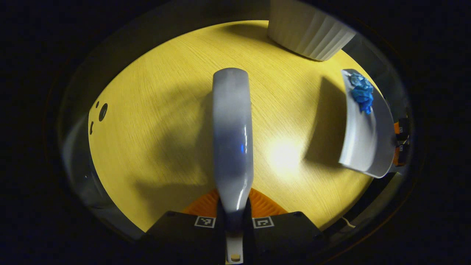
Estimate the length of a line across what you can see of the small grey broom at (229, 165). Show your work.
Real size ~ 3.3 cm
Endpoints: (214, 166), (253, 165)
Size in pixels = sqrt((253 - 214)**2 + (166 - 165)**2) = 39 px
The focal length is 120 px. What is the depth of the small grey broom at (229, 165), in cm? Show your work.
Distance from the camera = focal length * real size / size in pixels = 120 * 3.3 / 39 = 10.2 cm
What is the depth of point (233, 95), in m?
0.10
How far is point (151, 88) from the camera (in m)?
0.15
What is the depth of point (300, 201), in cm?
13.1
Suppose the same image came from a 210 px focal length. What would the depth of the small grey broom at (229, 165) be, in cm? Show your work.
Distance from the camera = focal length * real size / size in pixels = 210 * 3.3 / 39 = 17.8 cm
